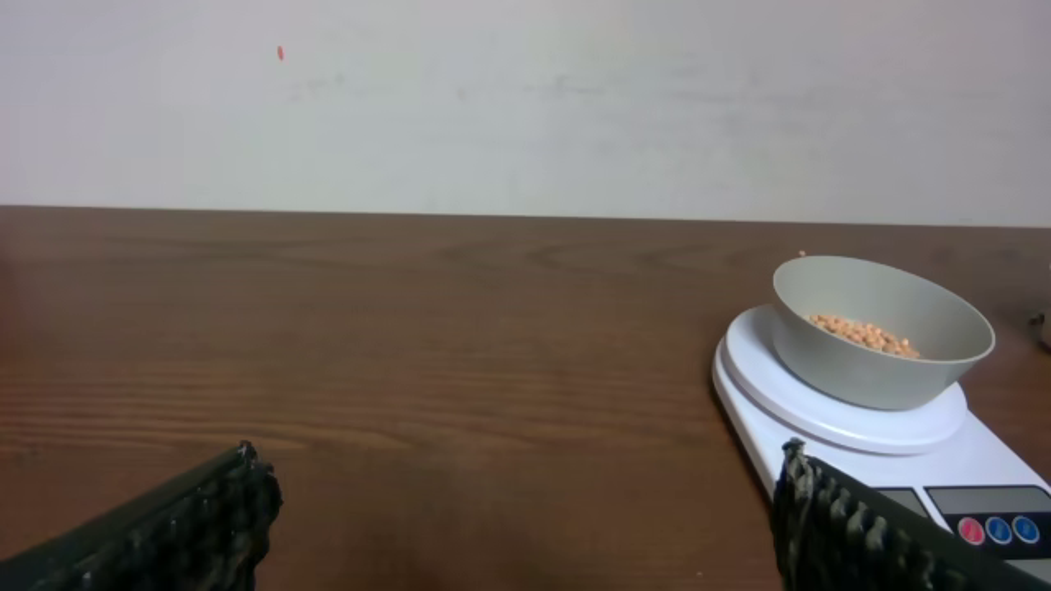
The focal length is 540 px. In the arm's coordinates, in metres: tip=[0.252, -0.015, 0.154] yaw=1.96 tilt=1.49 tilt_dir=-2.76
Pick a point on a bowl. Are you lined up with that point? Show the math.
Bowl: at (859, 289)
Where the gripper would land if it went straight down: below the image
Error right in the image: about 0.232 m
Error up in the image: about 0.253 m
Image right, in the arm's axes = (cos(yaw), sin(yaw)) = (cos(1.96), sin(1.96)) = (-0.379, 0.925)
Image up, in the arm's axes = (-sin(yaw), cos(yaw)) = (-0.925, -0.379)
Move = error right * image right + error up * image up = 0.232 * (-0.379, 0.925) + 0.253 * (-0.925, -0.379) = (-0.322, 0.119) m
Target = tip + move = (0.252, -0.015) + (-0.322, 0.119) = (-0.070, 0.104) m
Distance to move = sqrt((-0.322)^2 + 0.119^2) = 0.343 m
Lined up (within 0.02 m)? 0.343 >= 0.02, so no
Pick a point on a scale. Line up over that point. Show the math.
Scale: at (925, 453)
Where the gripper would land if it went straight down: below the image
Error right in the image: about 0.229 m
Error up in the image: about 0.146 m
Image right, in the arm's axes = (cos(yaw), sin(yaw)) = (cos(1.96), sin(1.96)) = (-0.379, 0.925)
Image up, in the arm's axes = (-sin(yaw), cos(yaw)) = (-0.925, -0.379)
Move = error right * image right + error up * image up = 0.229 * (-0.379, 0.925) + 0.146 * (-0.925, -0.379) = (-0.222, 0.156) m
Target = tip + move = (0.252, -0.015) + (-0.222, 0.156) = (0.030, 0.141) m
Distance to move = sqrt((-0.222)^2 + 0.156^2) = 0.271 m
Lined up already (within 0.02 m)? 0.271 >= 0.02, so no
